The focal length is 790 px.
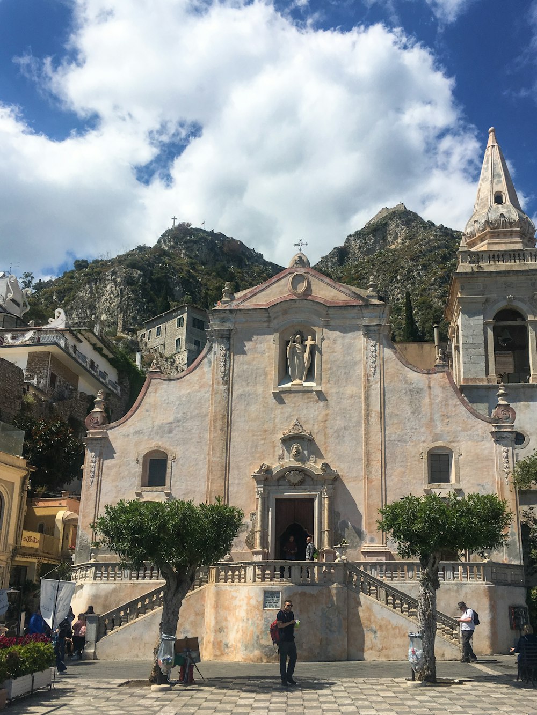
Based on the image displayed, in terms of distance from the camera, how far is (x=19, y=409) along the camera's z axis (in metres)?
42.5

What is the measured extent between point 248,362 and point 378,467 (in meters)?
6.74

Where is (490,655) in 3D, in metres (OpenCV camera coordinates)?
(6.93, 9.34, 24.56)

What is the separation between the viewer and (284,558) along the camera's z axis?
29.1 metres

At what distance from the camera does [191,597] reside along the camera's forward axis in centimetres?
2573

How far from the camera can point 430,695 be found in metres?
15.8

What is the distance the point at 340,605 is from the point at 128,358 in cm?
3984

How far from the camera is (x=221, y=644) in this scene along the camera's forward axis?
24266mm

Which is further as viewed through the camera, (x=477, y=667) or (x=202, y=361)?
(x=202, y=361)

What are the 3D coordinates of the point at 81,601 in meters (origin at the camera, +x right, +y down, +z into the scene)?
(-6.46, 8.43, 27.09)

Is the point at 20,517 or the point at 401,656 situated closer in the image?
the point at 401,656

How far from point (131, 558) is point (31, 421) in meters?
22.9

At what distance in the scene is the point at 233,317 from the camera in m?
32.3

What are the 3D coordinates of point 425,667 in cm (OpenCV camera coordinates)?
(356, 704, 1780)

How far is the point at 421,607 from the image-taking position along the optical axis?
18.7 meters

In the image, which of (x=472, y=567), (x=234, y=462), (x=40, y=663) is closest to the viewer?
(x=40, y=663)

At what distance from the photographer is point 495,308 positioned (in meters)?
34.7

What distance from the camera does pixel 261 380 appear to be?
3139 centimetres

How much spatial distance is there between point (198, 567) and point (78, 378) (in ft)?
110

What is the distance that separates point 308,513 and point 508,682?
12261 millimetres

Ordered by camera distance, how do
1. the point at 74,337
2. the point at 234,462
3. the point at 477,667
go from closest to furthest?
the point at 477,667 < the point at 234,462 < the point at 74,337

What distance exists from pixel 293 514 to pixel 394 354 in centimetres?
742

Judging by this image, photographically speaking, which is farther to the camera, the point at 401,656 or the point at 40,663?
the point at 401,656
